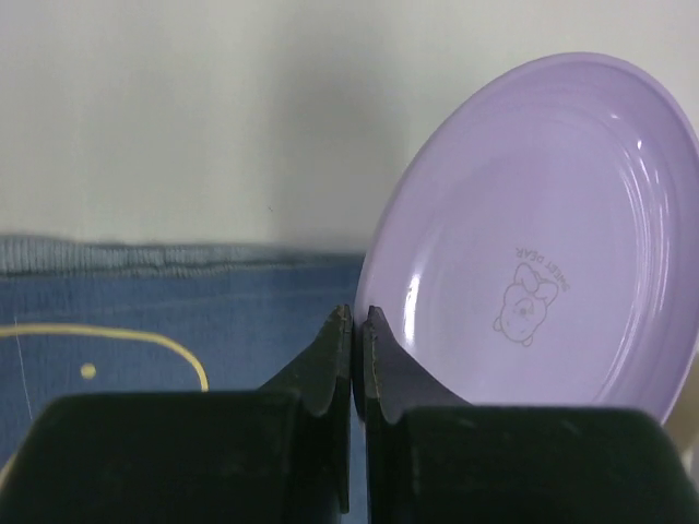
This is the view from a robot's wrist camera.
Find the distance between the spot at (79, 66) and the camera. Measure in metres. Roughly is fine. approximately 0.21 m
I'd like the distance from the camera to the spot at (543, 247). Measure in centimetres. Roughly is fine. approximately 18 cm
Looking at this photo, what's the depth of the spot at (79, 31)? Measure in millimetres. approximately 209 mm
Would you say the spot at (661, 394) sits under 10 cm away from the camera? no
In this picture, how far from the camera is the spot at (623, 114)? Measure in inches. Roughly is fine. approximately 7 in
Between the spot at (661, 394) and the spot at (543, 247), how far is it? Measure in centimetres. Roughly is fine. approximately 11 cm
